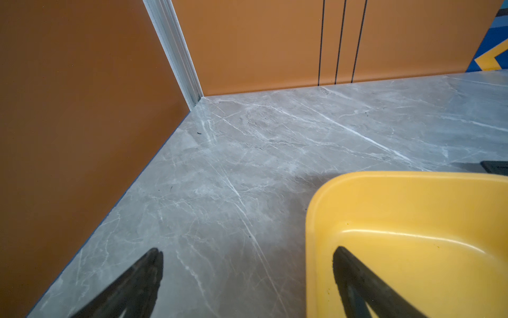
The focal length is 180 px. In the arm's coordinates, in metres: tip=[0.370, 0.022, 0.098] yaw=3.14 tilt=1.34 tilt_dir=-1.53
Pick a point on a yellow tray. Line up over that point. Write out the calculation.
Yellow tray: at (422, 225)
Where the gripper would land: (264, 304)
Gap right in the image ≈ 0.143 m
Gap up in the image ≈ 0.040 m
Image right, in the arm's axes = (cos(yaw), sin(yaw)) = (cos(3.14), sin(3.14)) = (-1.000, 0.002)
Image up, in the arm's axes = (-sin(yaw), cos(yaw)) = (-0.002, -1.000)
Move = gap right · image right + gap up · image up = 0.143 · (-1.000, 0.002) + 0.040 · (-0.002, -1.000) = (-0.143, -0.040) m
Target = tip + move = (0.370, 0.022) + (-0.143, -0.040) = (0.227, -0.018) m
Distance to move = √((-0.143)² + (-0.040)²) = 0.148 m
Lined up before the move (within 0.02 m)? 0.148 ≥ 0.02, so no
